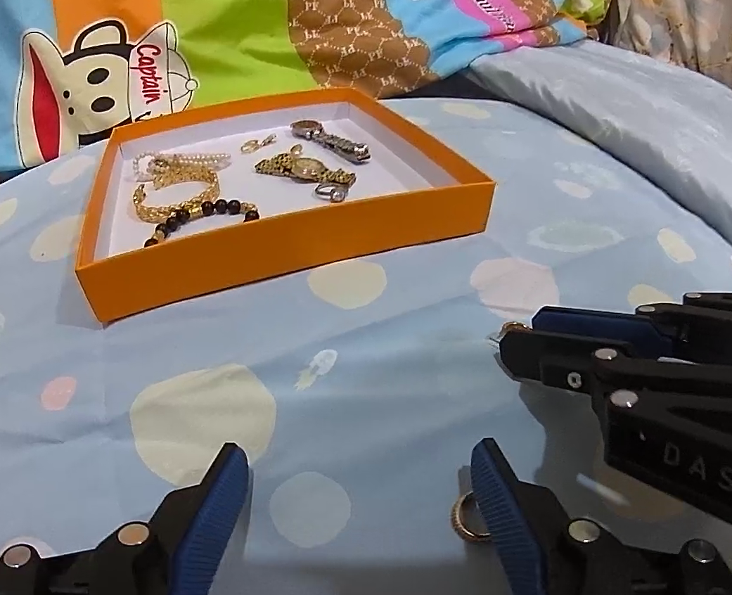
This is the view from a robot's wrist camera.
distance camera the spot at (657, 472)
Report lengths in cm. About 7.7 cm
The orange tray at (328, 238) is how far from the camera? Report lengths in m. About 0.196 m
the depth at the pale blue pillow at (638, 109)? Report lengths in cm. About 40.2 cm
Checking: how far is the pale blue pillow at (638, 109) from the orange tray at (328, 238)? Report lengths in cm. About 44.3 cm
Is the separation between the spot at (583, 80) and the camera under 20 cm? No
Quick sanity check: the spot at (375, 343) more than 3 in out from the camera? Yes
